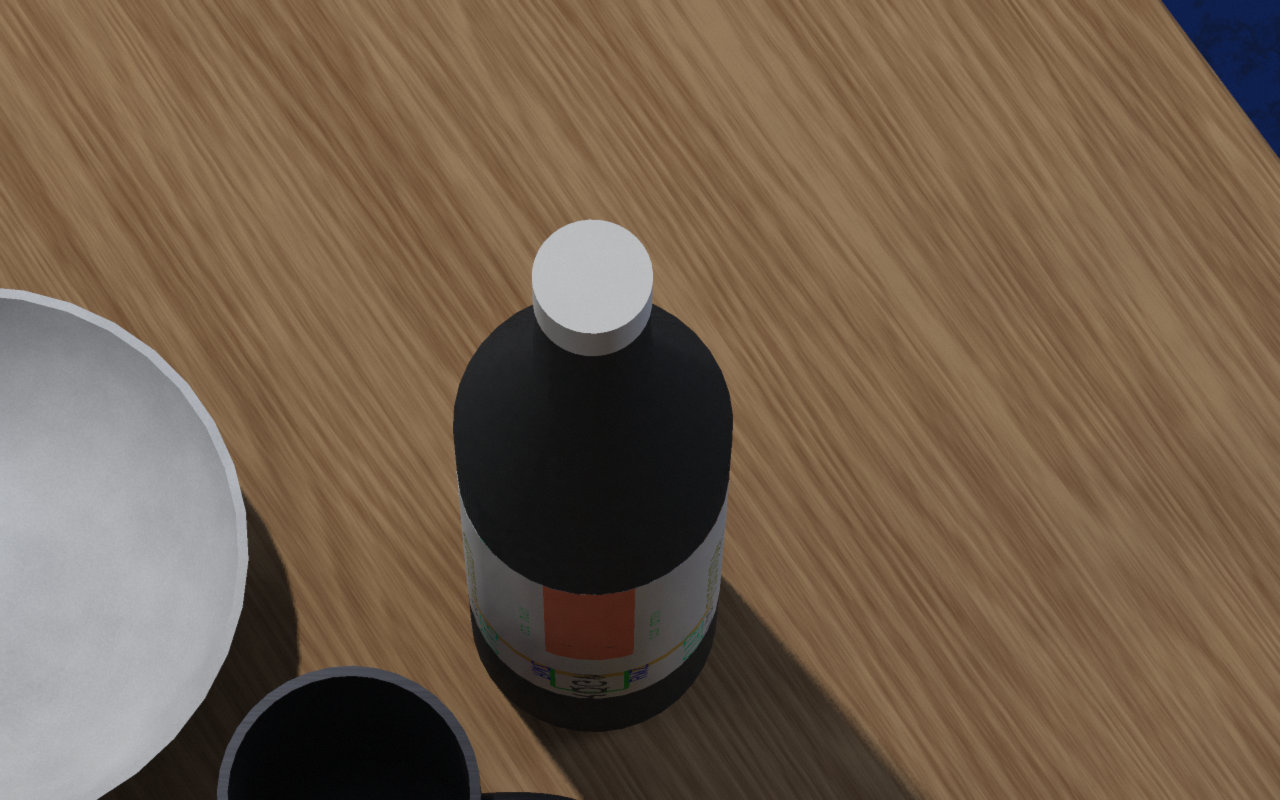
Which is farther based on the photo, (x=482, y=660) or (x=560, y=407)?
(x=482, y=660)

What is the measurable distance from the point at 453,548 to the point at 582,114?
5.92 inches

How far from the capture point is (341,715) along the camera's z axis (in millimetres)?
1368

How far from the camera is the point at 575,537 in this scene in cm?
124.1

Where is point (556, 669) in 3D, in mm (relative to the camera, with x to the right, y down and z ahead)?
(-24, 79, 1360)

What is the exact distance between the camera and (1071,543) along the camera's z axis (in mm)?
1444

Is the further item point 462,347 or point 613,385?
point 462,347

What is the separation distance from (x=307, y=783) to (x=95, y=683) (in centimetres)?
7.2

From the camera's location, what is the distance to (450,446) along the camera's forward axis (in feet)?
4.76

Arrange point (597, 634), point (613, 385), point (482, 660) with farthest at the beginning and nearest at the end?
point (482, 660), point (597, 634), point (613, 385)

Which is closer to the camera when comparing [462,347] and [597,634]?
[597,634]

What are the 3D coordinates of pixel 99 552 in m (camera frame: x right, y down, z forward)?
(-0.167, 0.047, 1.436)

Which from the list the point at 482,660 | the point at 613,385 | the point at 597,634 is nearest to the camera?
the point at 613,385

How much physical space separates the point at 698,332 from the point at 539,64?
0.10 m

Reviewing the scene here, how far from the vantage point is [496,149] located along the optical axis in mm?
1484

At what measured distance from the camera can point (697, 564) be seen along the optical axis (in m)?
1.30

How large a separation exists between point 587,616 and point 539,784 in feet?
0.43

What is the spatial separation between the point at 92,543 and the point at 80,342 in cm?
6.3

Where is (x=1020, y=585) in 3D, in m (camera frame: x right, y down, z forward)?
(0.118, 0.057, 1.439)

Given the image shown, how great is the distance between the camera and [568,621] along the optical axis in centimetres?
130.9

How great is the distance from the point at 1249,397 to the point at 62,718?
0.38 m

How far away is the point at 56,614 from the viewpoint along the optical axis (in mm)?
1430

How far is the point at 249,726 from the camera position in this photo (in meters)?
1.32
